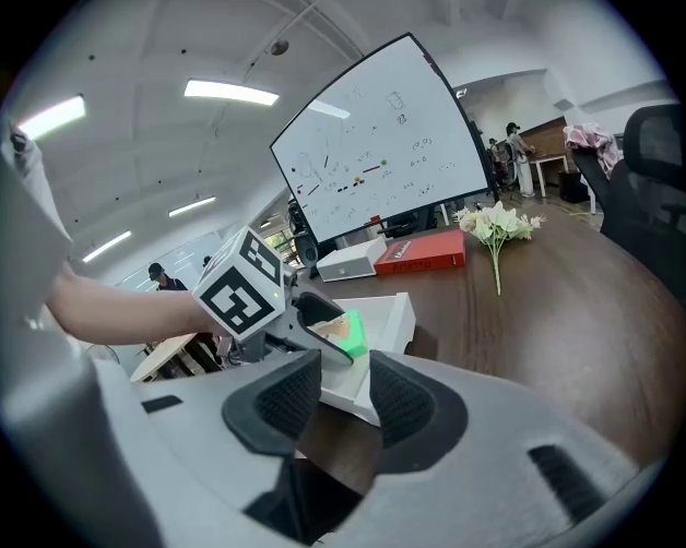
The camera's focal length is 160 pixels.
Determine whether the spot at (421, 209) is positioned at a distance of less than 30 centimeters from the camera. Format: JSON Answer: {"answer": false}
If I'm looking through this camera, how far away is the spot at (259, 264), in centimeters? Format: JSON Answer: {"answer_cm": 14.1}
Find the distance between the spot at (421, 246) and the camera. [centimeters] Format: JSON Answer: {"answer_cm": 45.7}
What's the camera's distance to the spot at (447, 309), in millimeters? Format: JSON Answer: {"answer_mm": 255}
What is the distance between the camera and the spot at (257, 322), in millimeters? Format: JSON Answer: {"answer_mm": 137}
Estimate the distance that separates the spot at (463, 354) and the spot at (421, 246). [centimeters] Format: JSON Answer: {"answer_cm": 34.7}
